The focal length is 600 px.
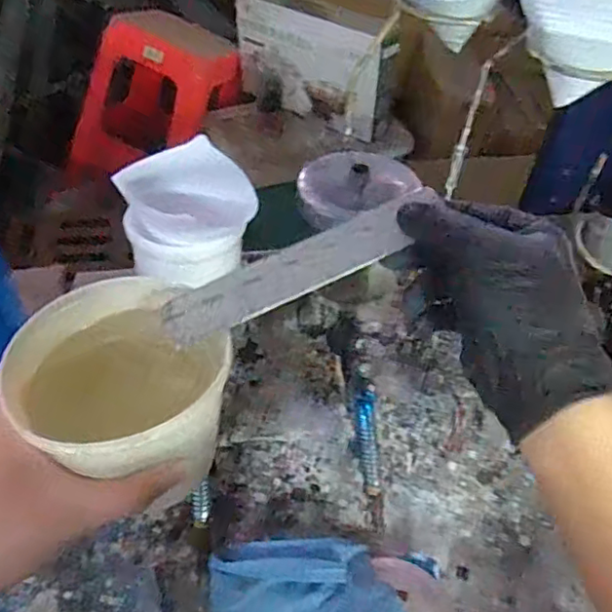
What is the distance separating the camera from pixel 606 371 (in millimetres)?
650

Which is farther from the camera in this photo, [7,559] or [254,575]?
[254,575]

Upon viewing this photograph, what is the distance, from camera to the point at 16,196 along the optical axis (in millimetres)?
1631

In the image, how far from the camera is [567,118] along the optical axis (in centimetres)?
86.8

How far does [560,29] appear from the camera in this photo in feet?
1.418

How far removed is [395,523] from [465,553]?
7.5 cm

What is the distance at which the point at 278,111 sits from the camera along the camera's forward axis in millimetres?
1434

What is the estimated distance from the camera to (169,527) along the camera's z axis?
0.622 meters

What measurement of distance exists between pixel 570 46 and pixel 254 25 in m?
1.120

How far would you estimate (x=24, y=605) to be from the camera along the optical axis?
565 millimetres

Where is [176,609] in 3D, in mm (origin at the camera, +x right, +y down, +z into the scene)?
(-122, 287, 569)

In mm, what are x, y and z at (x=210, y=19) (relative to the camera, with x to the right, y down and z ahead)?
(-252, -751, 1579)

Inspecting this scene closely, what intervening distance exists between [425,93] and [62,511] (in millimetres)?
1276

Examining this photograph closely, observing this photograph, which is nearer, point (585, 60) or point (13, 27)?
point (585, 60)

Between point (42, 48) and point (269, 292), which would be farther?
point (42, 48)

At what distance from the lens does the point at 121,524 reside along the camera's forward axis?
0.619 m

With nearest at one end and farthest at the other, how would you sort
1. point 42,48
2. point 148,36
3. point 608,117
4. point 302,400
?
point 302,400
point 608,117
point 148,36
point 42,48

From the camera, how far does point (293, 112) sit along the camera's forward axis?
147.1 centimetres

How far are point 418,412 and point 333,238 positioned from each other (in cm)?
41.3

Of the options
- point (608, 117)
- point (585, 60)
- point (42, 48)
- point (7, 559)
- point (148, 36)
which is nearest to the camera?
point (7, 559)

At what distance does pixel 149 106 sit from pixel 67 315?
4.181ft

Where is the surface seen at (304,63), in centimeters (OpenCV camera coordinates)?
(-0.3, -57.3, 142.3)

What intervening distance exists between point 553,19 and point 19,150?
1522 millimetres
